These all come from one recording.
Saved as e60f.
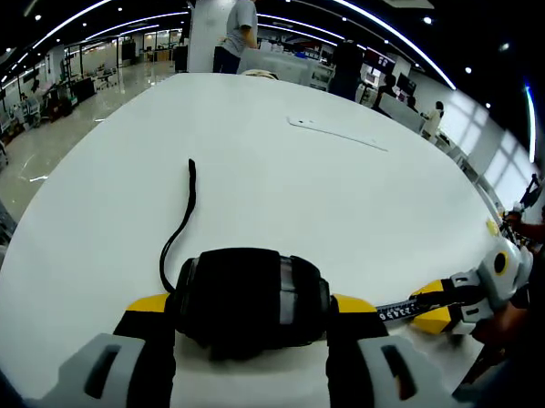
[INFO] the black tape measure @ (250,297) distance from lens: 7.0cm
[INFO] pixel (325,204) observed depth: 23.8cm
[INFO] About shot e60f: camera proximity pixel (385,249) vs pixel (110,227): pixel (110,227)
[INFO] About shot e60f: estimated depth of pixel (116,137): 25.1cm
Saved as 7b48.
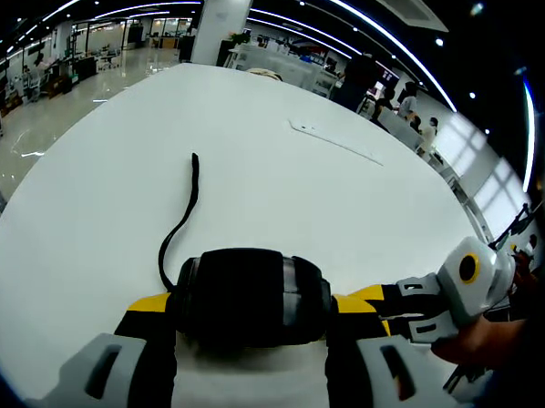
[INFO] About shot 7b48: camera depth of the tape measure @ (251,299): 6.5cm
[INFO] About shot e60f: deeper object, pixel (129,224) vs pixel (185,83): pixel (185,83)
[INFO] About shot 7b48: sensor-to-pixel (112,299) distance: 9.5cm
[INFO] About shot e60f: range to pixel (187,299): 7.3cm
